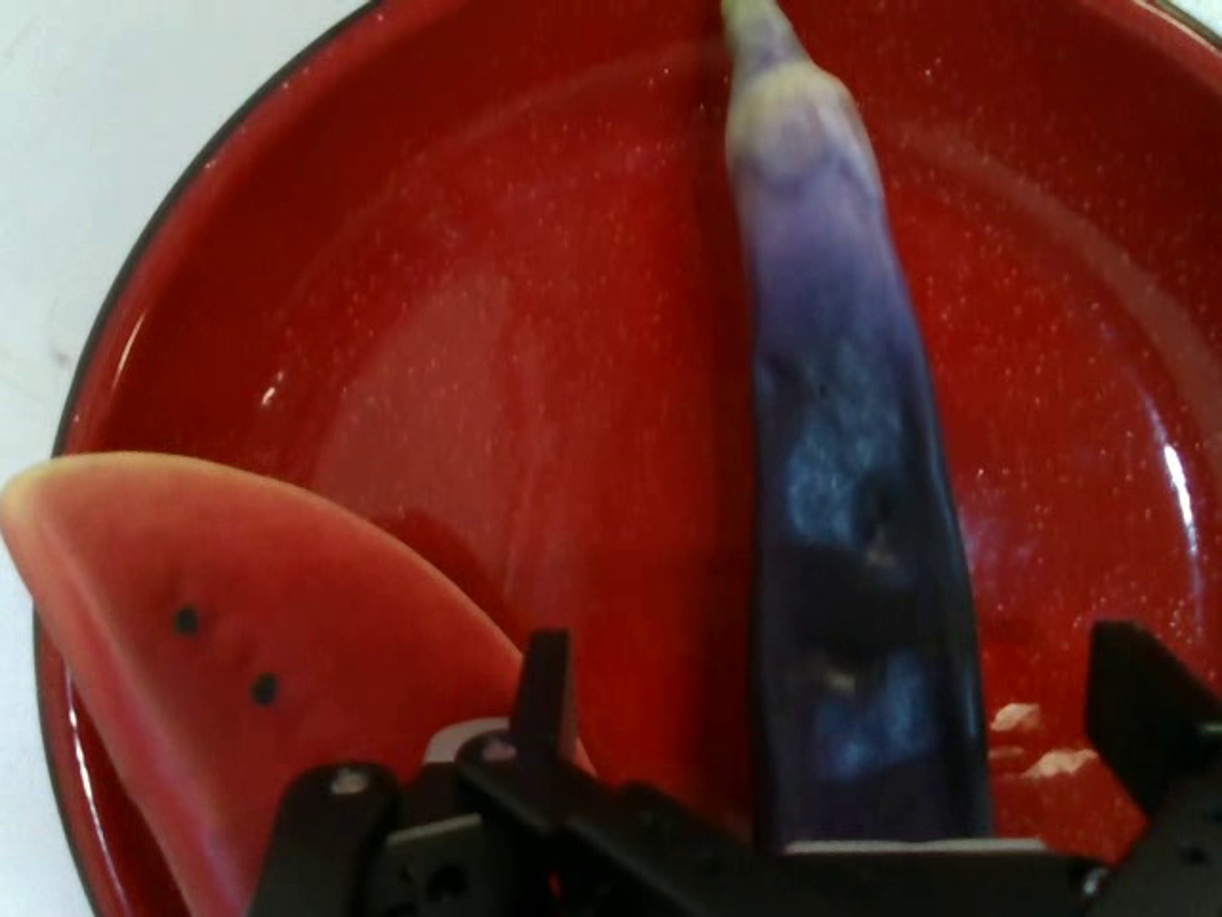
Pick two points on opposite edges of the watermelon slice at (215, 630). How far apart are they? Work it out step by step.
Real size ~ 5.3 cm
Edges: (94, 723), (362, 520)
Apparent size = sqrt((362 - 94)**2 + (723 - 520)**2) = 336 px
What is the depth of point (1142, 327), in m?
0.219
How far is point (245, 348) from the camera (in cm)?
22.8
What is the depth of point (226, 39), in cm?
24.9
